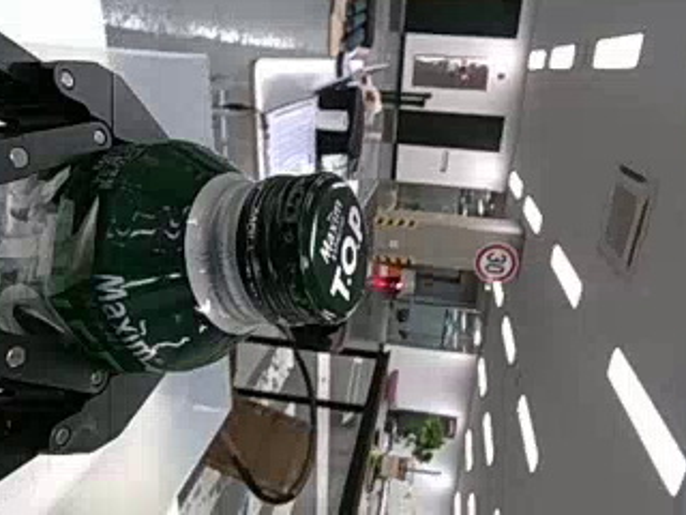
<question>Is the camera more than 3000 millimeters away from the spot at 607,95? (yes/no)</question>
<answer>Yes</answer>
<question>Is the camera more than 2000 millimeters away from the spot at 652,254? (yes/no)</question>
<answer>Yes</answer>
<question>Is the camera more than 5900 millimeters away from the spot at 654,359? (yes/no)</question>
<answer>No</answer>
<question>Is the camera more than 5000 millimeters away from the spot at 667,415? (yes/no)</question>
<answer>No</answer>
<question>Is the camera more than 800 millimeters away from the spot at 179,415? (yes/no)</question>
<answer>No</answer>
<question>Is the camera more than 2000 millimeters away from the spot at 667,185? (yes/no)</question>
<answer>Yes</answer>
